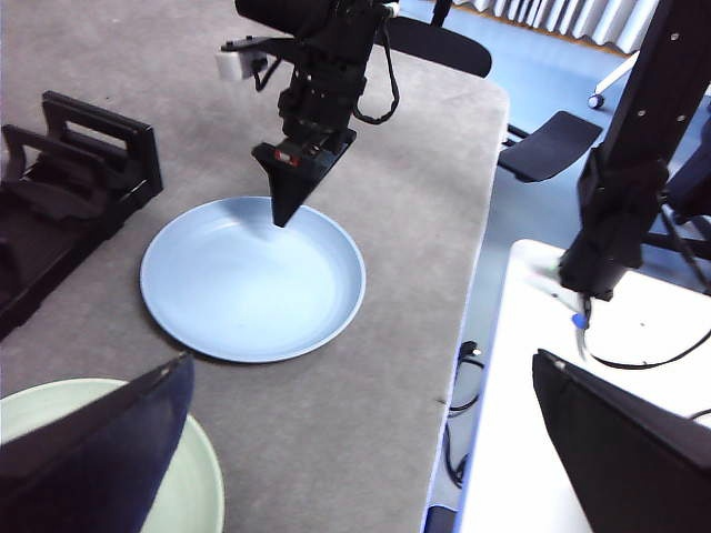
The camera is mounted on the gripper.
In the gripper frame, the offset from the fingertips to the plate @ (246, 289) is 111 mm to the left, 114 mm down and 323 mm forward.
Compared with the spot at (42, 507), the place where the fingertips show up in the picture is higher.
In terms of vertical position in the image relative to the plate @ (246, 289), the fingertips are further down.
